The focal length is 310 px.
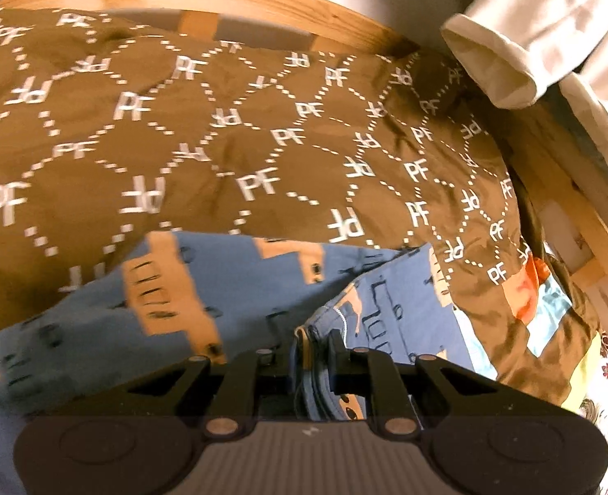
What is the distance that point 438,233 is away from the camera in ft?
1.04

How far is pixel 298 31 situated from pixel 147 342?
0.41m

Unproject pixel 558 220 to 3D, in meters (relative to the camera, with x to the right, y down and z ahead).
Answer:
(0.505, -0.062, 0.450)

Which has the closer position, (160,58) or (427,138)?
(160,58)

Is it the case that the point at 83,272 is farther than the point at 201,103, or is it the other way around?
the point at 201,103

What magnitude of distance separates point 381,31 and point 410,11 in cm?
15.1

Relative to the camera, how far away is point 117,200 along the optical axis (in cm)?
17.2

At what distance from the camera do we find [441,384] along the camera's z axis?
0.07 metres

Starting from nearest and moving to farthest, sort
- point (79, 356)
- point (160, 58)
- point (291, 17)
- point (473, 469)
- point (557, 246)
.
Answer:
point (473, 469), point (79, 356), point (160, 58), point (291, 17), point (557, 246)

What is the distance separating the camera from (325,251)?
0.736 feet

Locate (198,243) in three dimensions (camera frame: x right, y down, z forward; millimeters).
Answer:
(-67, -3, 187)

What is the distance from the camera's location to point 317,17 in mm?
337

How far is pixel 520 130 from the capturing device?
47.2 cm

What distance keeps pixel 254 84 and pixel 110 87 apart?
168 mm

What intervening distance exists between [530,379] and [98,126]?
50.9cm

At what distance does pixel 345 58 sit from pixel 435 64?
14.8 centimetres

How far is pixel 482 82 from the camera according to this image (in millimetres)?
338

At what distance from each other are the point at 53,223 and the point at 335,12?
421mm

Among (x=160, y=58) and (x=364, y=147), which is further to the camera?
(x=364, y=147)

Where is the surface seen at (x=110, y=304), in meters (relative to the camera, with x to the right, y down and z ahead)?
(-0.110, 0.031, 0.146)

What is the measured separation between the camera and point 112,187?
6.75 inches

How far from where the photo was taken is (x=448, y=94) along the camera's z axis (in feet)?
1.29

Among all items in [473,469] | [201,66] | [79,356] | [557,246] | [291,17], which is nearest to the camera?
[473,469]
